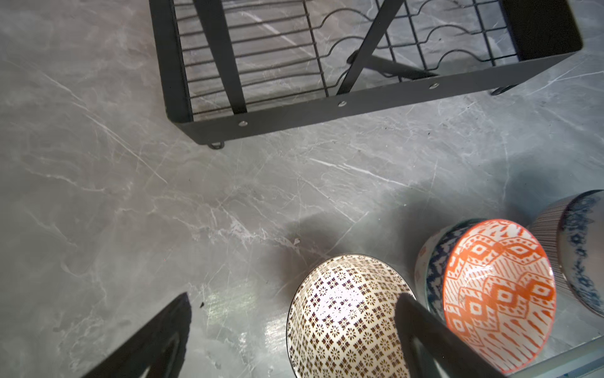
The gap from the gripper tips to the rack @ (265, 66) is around 25.2 cm.
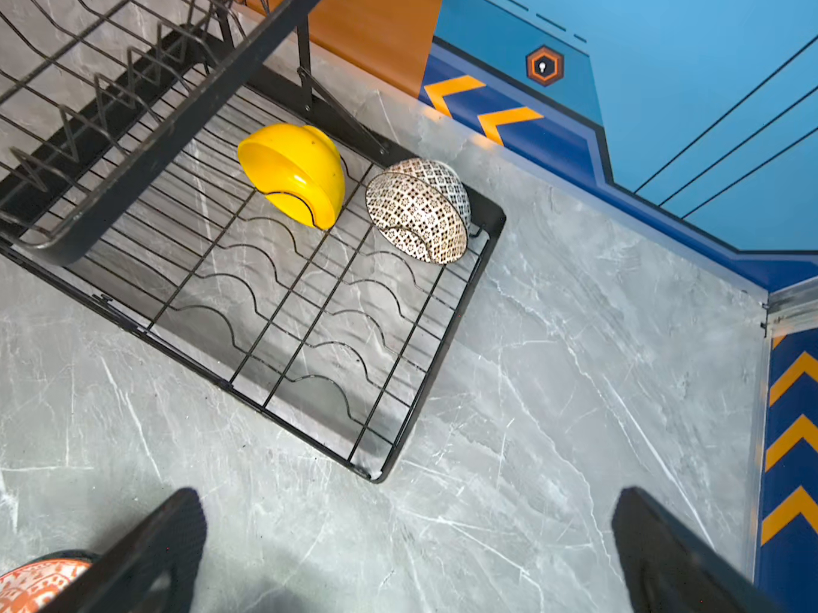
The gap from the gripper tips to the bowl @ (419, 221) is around 30.5 cm.
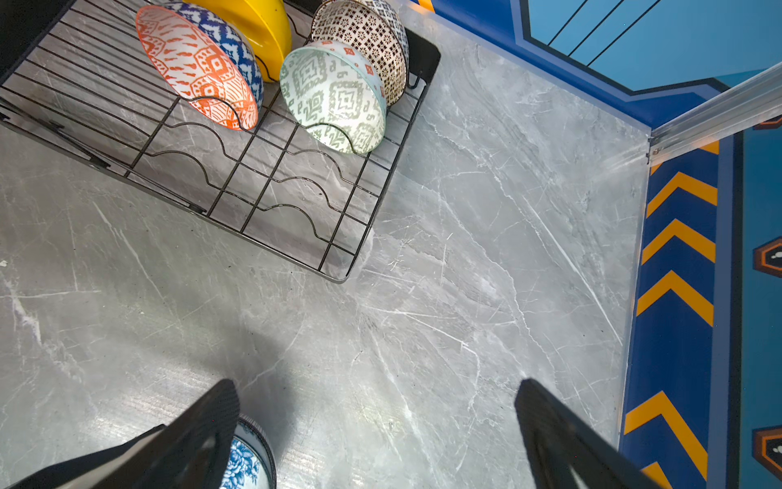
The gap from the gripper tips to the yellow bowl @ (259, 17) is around 32.2 cm.
